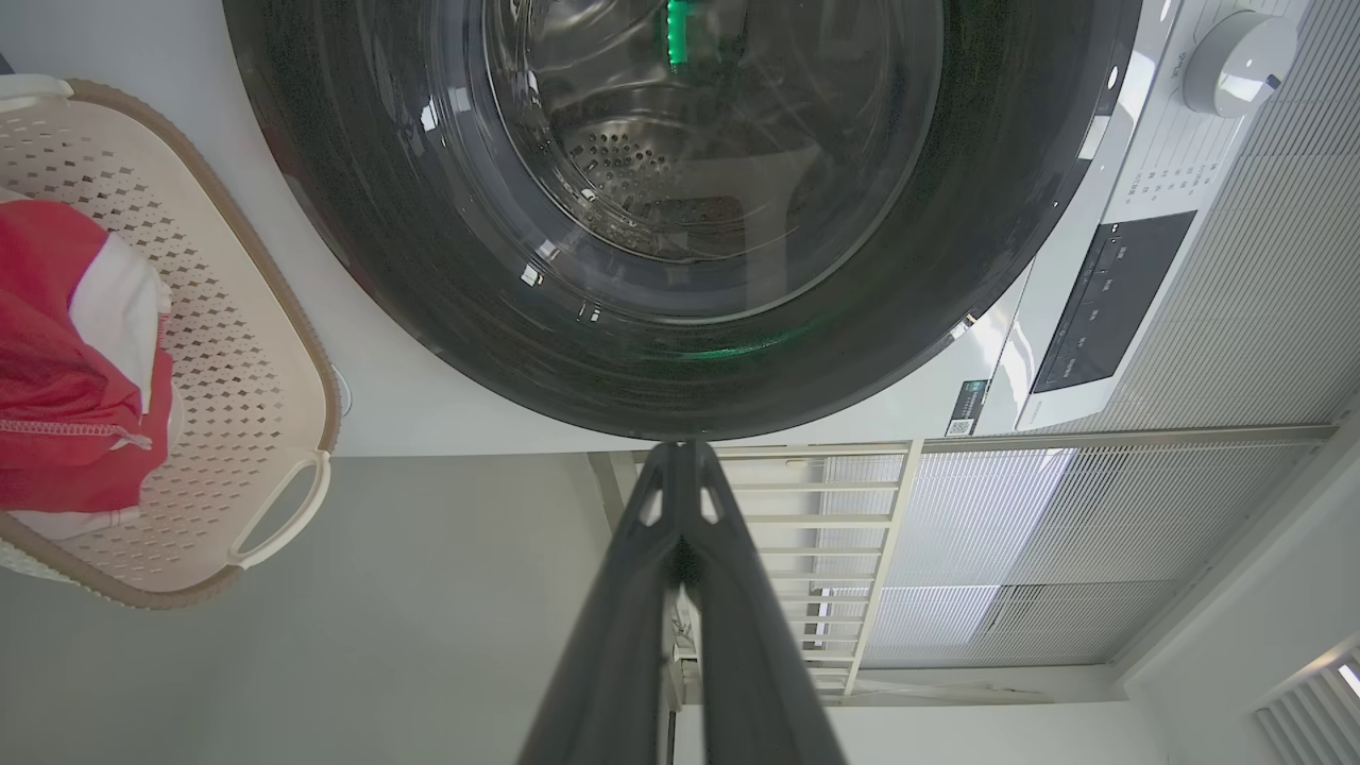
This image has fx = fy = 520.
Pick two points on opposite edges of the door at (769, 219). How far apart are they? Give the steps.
Real span ≈ 48.9 cm
Edge pixels: (310, 219), (1057, 219)
Span in pixels = 1057 - 310 = 747 px
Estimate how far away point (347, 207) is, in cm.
33.7
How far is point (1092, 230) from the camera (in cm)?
37.1
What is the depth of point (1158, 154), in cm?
33.7
